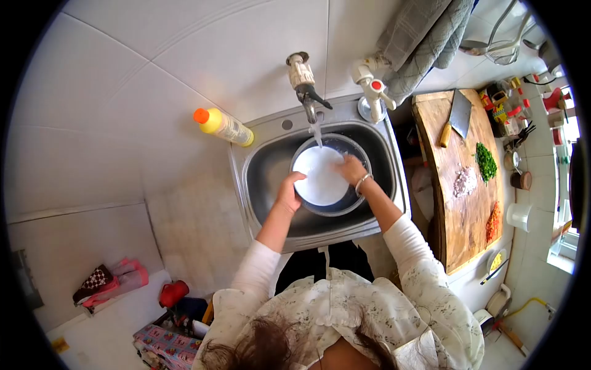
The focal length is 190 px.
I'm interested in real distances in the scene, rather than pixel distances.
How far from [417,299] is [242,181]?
20.44 inches

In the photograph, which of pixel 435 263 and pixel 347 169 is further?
pixel 347 169

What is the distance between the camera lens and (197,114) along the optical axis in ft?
1.009

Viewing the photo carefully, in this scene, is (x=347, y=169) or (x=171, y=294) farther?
(x=171, y=294)

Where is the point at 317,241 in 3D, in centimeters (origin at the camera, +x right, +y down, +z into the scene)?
(6.5, 15.9, 52.5)

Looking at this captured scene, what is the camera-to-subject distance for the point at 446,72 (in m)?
0.455

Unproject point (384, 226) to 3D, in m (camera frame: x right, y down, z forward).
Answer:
(0.197, 0.090, 0.377)

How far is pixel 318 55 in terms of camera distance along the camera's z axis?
0.303m

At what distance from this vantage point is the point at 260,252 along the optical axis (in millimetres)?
382

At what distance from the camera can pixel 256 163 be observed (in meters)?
0.613

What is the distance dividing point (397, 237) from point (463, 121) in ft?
1.800

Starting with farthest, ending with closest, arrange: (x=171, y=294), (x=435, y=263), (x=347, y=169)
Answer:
(x=171, y=294), (x=347, y=169), (x=435, y=263)

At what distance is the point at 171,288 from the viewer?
4.228 feet

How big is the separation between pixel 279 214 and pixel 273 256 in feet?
0.312

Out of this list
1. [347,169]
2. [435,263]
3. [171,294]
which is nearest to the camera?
[435,263]

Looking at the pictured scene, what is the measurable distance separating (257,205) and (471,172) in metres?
0.769

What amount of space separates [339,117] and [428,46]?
13.77 inches

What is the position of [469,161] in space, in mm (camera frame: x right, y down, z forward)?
(649, -88, 475)

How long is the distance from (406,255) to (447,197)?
35.6 cm

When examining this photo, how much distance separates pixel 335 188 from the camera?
47.1cm

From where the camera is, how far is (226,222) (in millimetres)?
1462

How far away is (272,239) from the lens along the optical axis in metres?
0.408
